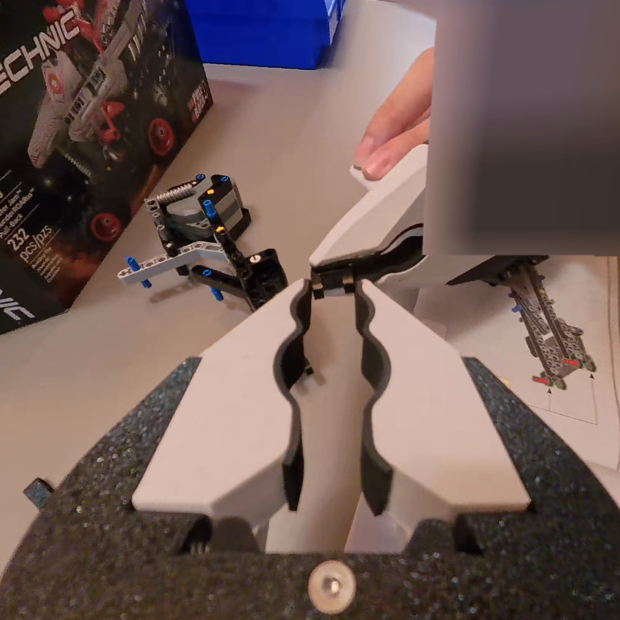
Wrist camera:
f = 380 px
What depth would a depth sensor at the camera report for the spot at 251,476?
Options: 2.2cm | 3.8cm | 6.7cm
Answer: 6.7cm
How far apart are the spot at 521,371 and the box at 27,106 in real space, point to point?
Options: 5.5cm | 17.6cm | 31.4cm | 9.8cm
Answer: 31.4cm
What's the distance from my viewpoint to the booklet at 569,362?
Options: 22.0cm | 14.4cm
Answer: 22.0cm
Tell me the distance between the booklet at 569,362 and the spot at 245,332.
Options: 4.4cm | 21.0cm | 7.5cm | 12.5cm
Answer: 21.0cm
